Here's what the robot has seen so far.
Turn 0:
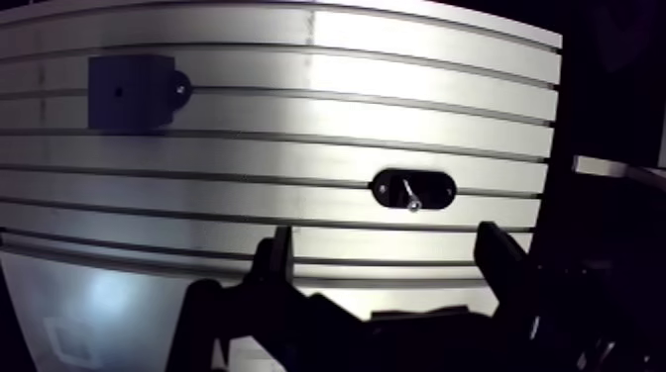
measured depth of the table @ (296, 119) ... 42 cm
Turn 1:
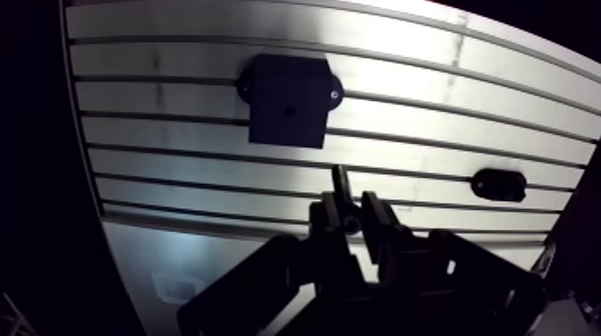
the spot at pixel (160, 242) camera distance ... 50 cm
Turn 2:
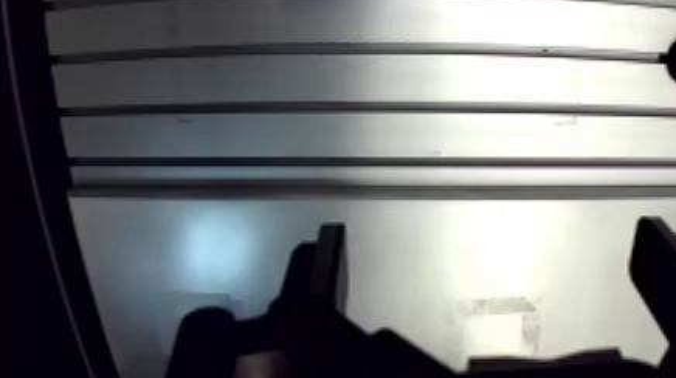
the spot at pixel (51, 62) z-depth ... 49 cm
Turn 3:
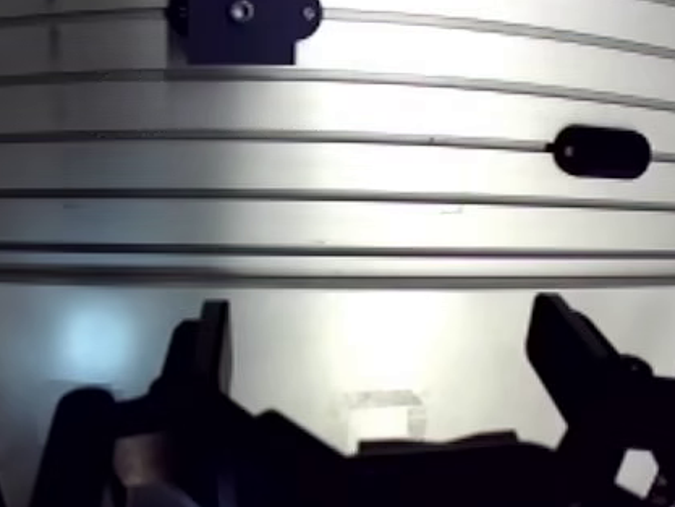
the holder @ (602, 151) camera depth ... 51 cm
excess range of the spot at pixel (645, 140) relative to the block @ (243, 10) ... 13 cm
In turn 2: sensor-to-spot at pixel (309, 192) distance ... 52 cm
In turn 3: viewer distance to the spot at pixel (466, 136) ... 51 cm
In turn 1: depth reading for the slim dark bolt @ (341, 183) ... 19 cm
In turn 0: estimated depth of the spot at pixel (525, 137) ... 43 cm
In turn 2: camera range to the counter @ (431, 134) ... 50 cm
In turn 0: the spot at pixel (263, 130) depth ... 42 cm
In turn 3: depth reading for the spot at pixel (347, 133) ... 51 cm
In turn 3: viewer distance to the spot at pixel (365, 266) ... 55 cm
